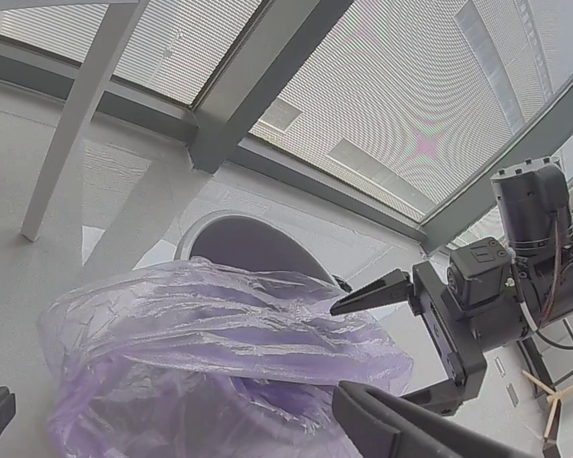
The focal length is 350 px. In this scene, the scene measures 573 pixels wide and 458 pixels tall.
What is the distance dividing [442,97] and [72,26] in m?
1.15

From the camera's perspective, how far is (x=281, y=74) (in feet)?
2.26

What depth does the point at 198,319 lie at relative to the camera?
0.17m

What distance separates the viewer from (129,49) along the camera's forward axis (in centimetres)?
64.0

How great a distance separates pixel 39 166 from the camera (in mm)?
463

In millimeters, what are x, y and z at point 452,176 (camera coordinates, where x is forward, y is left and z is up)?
(1620, -778, 231)

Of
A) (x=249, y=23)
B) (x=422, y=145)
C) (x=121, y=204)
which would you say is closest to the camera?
(x=121, y=204)

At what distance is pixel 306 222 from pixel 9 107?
2.697 ft

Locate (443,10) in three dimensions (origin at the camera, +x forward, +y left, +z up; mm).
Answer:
(891, -479, 592)

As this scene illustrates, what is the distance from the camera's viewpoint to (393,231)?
164.7 cm

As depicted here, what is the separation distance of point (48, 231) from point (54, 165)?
0.474 ft

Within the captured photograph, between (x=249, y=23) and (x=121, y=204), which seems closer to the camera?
(x=121, y=204)

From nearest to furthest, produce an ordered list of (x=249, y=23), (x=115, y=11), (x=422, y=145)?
(x=115, y=11), (x=249, y=23), (x=422, y=145)

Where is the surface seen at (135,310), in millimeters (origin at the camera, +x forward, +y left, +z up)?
(156, 72, -41)

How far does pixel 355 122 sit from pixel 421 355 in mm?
746

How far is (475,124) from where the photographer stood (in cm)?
137.1

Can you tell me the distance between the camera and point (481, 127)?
1.41m

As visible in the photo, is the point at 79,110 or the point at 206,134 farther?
the point at 206,134

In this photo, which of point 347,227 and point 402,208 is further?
point 402,208

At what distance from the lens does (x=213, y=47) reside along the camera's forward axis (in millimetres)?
731

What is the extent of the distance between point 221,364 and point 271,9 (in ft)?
2.45

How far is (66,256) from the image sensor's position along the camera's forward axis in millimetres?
415

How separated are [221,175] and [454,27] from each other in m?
0.83
